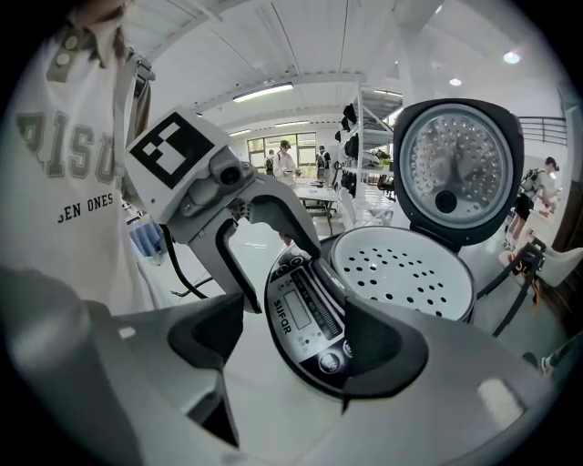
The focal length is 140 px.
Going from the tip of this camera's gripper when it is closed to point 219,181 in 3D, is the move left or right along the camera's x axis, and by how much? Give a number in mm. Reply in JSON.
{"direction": "left", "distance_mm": 66}

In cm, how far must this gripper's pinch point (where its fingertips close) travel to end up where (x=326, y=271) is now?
5.0

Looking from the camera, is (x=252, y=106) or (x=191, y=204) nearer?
(x=191, y=204)

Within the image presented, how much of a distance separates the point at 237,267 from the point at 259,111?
4853 mm

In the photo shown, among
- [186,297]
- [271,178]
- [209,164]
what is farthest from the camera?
[186,297]

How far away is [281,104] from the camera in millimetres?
2945

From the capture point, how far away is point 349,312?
5.9 centimetres

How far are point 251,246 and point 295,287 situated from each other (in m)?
2.027

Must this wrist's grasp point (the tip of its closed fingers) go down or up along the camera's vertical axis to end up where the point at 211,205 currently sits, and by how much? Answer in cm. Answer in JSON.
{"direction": "up", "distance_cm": 7.8}

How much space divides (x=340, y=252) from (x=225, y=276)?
0.182 m

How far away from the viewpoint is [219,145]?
111mm

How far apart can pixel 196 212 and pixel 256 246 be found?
2014 mm

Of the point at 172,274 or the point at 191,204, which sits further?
the point at 172,274

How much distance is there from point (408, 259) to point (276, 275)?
26.8 cm

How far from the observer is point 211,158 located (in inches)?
4.34

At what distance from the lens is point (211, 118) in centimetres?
302.2

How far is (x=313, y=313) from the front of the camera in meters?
0.105

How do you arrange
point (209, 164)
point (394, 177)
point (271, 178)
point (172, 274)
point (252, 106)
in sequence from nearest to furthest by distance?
point (209, 164) → point (271, 178) → point (394, 177) → point (172, 274) → point (252, 106)

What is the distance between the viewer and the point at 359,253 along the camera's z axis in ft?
0.882

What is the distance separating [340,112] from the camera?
320.3 centimetres

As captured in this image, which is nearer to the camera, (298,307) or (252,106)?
(298,307)

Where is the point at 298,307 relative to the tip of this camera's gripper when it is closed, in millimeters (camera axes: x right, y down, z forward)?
(9, 18, 8)

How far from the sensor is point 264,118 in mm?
3576

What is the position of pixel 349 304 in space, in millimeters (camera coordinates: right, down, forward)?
(26, 37, 60)

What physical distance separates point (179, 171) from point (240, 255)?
1907 mm

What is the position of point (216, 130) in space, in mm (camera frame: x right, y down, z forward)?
(-81, -101, 109)

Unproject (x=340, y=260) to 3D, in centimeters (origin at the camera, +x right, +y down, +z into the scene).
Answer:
(6.9, 4.8, 20.5)
